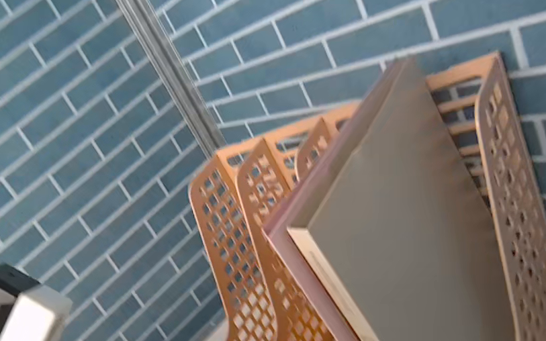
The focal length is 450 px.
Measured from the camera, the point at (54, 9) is 688 millimeters away.
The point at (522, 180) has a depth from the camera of 498 millimeters.
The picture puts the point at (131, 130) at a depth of 777 millimeters.
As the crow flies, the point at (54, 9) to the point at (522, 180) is 639 millimeters.
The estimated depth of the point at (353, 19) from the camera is 547 millimeters.
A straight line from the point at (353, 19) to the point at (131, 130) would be 401 millimeters long.
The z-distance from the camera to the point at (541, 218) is 531 millimeters.
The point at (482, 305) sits 469 millimeters from the camera.
